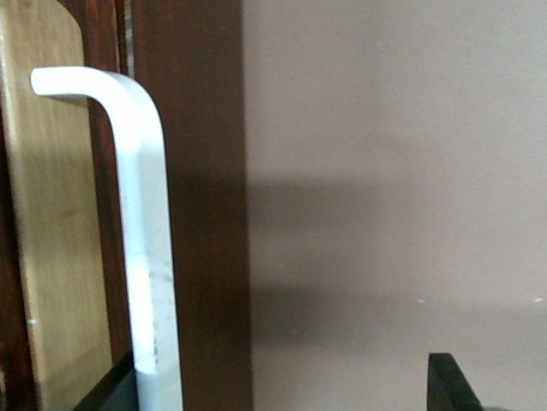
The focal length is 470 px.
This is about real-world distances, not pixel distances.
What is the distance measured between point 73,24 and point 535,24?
0.682 feet

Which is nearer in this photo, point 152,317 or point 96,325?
point 152,317

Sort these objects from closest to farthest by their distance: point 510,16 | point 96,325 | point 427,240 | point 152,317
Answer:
point 152,317 → point 96,325 → point 510,16 → point 427,240

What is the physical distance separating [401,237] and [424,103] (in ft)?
0.248

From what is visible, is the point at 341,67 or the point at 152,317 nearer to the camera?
the point at 152,317

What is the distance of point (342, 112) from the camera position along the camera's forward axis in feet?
0.864

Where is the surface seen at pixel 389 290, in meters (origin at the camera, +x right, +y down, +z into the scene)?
(0.068, 0.050, 0.269)

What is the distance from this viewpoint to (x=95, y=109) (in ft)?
0.509

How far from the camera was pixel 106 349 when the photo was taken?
162 mm

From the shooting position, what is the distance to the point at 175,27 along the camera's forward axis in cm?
19.4

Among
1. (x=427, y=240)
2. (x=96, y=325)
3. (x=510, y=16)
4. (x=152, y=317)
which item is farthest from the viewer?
(x=427, y=240)

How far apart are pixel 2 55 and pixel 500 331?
0.256 m

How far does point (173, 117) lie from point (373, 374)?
19.4 cm

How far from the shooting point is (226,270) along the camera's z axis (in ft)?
0.834

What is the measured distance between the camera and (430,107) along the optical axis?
245mm

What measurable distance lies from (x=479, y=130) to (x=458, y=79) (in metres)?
0.029

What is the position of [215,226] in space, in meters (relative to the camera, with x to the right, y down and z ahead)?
(-0.028, 0.010, 0.237)

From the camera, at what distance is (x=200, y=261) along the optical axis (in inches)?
8.68

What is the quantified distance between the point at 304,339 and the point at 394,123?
14.5cm

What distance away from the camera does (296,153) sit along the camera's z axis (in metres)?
0.277

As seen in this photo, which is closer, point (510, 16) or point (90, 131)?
point (90, 131)

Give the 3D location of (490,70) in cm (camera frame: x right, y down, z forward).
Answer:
(11.3, -7.0, 23.1)

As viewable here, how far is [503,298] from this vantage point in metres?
0.246
